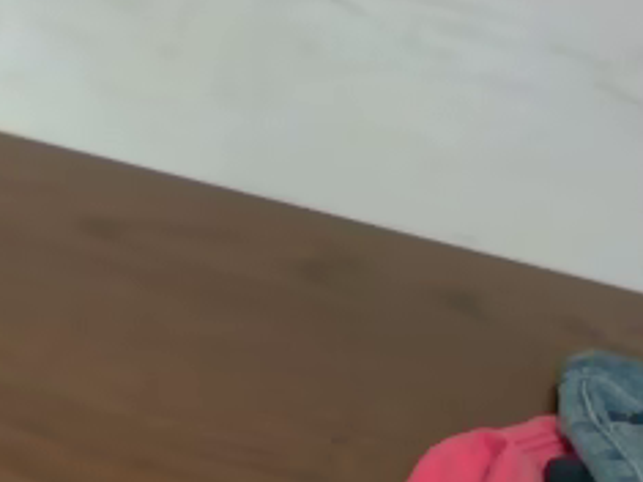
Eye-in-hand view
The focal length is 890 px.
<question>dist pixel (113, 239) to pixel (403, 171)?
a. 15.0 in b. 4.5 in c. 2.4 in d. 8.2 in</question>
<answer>d. 8.2 in</answer>
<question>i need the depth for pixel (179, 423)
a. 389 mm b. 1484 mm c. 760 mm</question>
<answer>a. 389 mm</answer>
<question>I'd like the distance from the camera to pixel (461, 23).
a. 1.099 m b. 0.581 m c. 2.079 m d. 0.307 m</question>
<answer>b. 0.581 m</answer>
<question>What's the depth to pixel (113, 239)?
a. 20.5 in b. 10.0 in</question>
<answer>a. 20.5 in</answer>
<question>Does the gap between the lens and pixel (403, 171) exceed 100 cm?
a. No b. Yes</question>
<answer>a. No</answer>
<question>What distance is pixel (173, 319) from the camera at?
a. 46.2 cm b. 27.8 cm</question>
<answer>a. 46.2 cm</answer>
